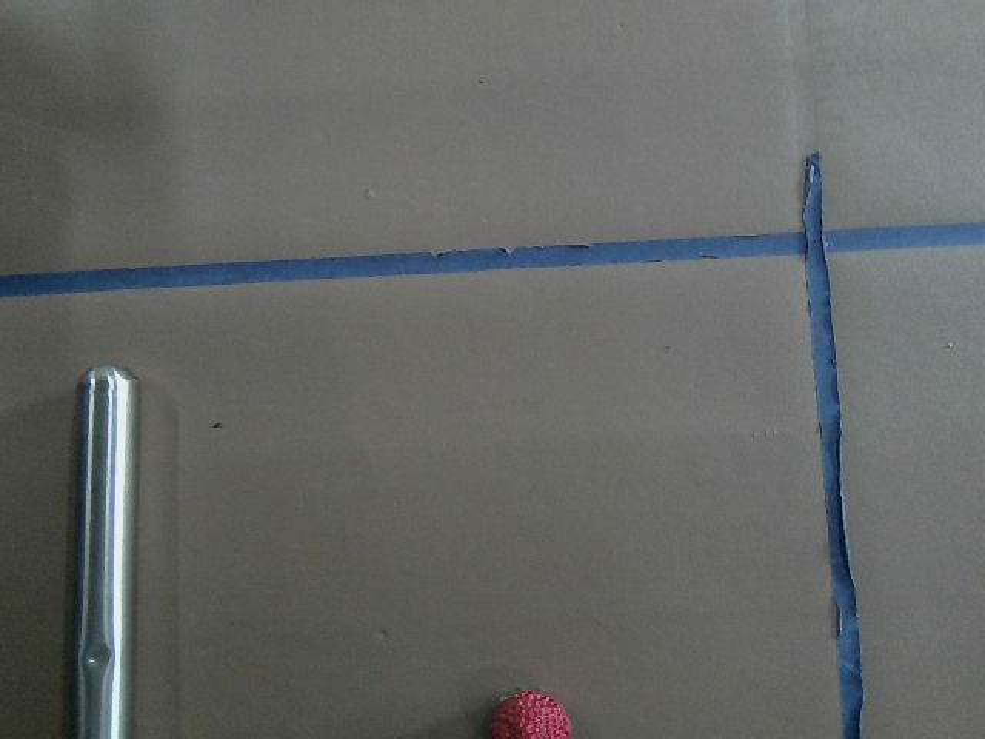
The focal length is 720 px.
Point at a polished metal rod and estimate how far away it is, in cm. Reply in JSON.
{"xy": [102, 556], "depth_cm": 28.9}
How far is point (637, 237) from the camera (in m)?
0.313
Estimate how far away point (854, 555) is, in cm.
30.0
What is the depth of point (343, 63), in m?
0.322
